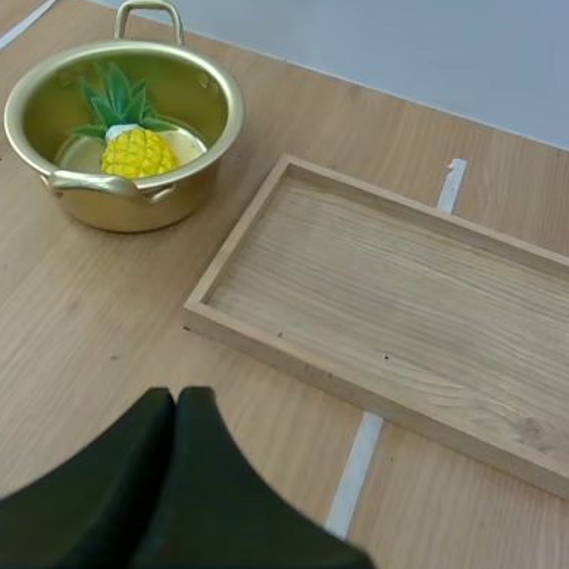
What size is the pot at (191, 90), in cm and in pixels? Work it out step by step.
Physical size: about 15.8 cm
Edges: (70, 50), (199, 207)
Size in the image = sqrt((199 - 70)^2 + (207 - 50)^2) = 203 px
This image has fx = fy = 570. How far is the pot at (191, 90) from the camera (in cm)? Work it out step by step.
Distance from the camera = focal length * physical size / size in the image = 570 * 15.8 / 203 = 44.4 cm
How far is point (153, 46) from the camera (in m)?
0.444
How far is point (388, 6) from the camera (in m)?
0.479
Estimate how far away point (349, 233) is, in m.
0.419
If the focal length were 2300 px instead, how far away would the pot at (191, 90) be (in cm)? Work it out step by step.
Distance from the camera = focal length * physical size / size in the image = 2300 * 15.8 / 203 = 179.0 cm
